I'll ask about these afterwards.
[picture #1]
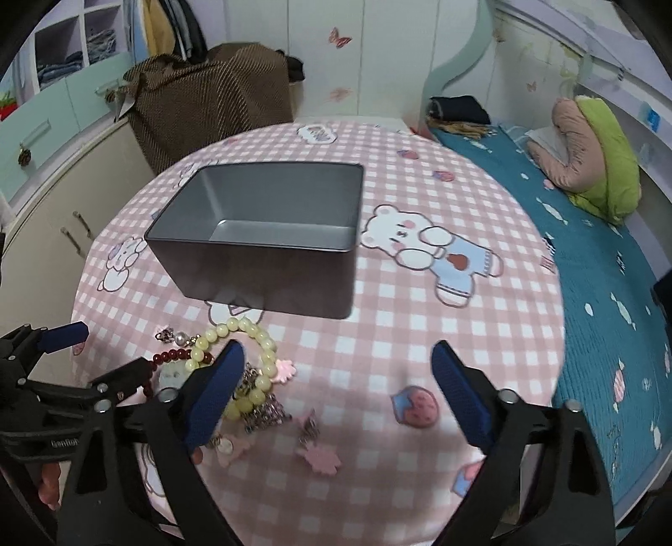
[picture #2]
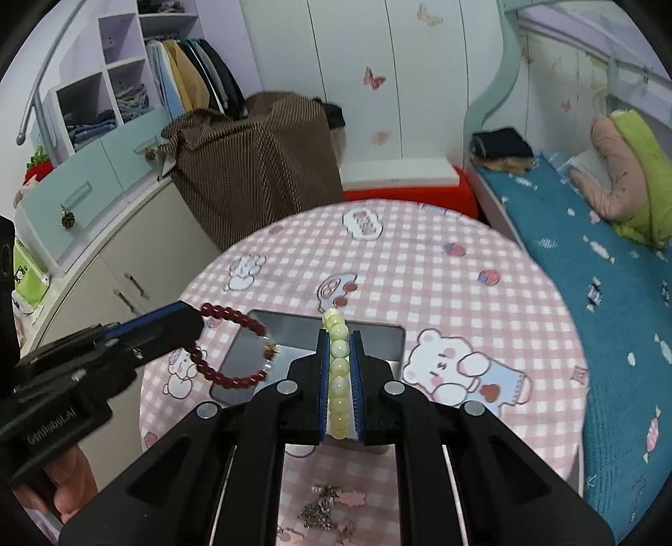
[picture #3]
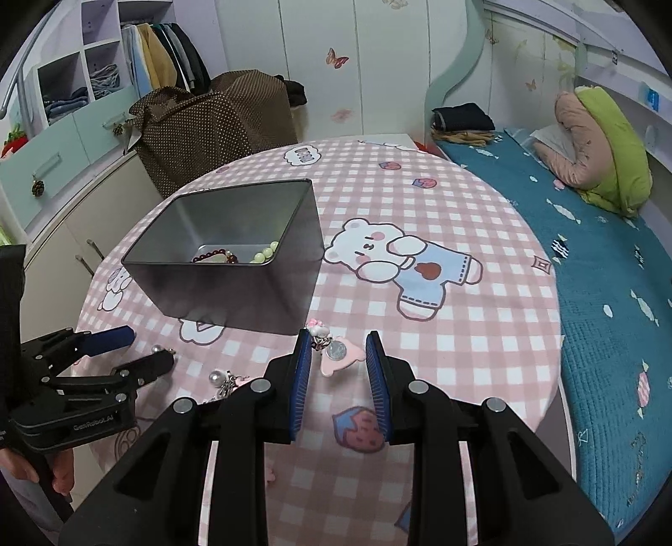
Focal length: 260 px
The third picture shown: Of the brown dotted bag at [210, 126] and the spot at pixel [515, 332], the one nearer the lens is the spot at pixel [515, 332].
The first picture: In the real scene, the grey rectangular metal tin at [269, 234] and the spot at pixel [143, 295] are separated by 13.5 centimeters, point to point.
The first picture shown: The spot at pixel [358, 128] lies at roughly 40.0 centimeters from the camera.
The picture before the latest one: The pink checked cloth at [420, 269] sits 32.3 centimeters from the camera.
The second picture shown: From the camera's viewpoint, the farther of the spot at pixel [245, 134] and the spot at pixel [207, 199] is the spot at pixel [207, 199].
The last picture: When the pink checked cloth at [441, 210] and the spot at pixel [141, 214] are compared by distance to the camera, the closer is the pink checked cloth at [441, 210].
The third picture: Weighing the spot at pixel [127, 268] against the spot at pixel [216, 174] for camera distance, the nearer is the spot at pixel [127, 268].
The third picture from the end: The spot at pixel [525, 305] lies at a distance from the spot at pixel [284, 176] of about 23.1 centimeters.
